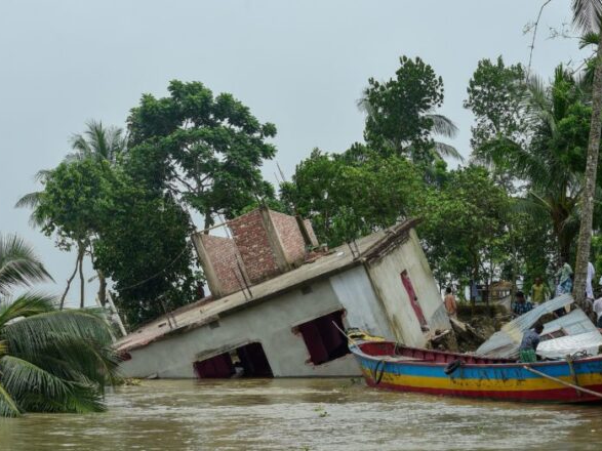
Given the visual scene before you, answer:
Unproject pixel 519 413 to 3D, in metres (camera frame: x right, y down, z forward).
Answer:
(3.65, 3.14, 18.56)

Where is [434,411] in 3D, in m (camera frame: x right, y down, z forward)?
(2.33, 3.26, 19.47)

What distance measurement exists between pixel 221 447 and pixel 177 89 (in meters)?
37.3

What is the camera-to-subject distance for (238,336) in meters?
28.5

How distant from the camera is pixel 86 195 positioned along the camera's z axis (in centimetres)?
4493

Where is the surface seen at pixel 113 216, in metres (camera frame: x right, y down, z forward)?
(-7.60, -0.35, 45.03)

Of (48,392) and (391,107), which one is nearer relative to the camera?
(48,392)

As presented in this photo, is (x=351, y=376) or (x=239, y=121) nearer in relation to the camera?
(x=351, y=376)

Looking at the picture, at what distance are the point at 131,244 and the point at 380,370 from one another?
1920cm

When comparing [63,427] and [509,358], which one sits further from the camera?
[509,358]

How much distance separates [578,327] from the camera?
22.1 m

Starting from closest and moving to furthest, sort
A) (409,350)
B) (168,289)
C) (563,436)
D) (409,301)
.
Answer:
(563,436), (409,350), (409,301), (168,289)

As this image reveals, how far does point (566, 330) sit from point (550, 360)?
251 cm

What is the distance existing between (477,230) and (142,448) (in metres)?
29.0

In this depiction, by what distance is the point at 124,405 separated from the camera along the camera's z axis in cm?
2236

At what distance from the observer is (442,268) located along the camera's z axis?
4475 centimetres

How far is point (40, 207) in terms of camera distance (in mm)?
46089

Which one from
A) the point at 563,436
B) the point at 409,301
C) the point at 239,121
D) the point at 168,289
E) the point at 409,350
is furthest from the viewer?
the point at 239,121

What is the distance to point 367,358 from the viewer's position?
23860mm

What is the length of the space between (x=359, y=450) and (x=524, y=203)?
25.4 metres

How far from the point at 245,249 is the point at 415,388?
13.4m

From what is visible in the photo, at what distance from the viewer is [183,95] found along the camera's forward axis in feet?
168

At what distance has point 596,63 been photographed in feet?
85.2
